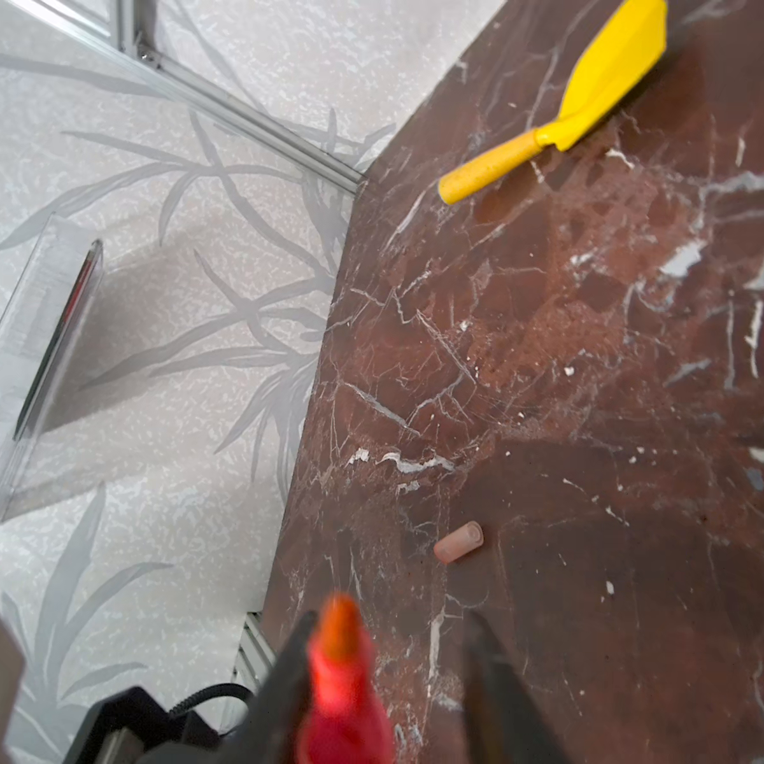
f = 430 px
**to point at the yellow toy shovel how must the gripper move in left right and up down
Don't use digits.**
right: one hundred fifty-seven millimetres and up: one hundred forty-five millimetres

**Sideways distance, fingertips to the translucent pinkish pen cap? Don't use digits.**
right: fifty-eight millimetres

**The translucent pinkish pen cap — how far ahead of the fingertips along the approach axis? Don't use digits.**
one hundred fifty-three millimetres

**How far forward until the jaws are level with the yellow toy shovel? Don't use digits.**
two hundred sixty-eight millimetres

